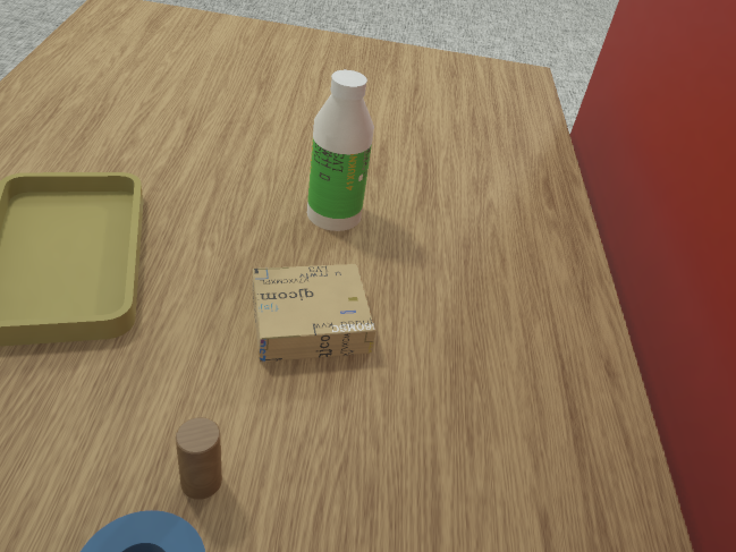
farther from camera: the tray located at 55,261 than the cylinder located at 199,457?
yep
farther from camera: the surface at 2,334 than the surface at 684,85?
nope
farther from camera: the bottle located at 340,154 than the surface at 412,202?
nope
farther from camera: the surface at 62,337 than the surface at 210,486?
yep
What distance separates the surface at 20,273 from the camera? Answer in a sentence.
Relative to the camera, the surface at 20,273 sits at a depth of 56.0 centimetres.
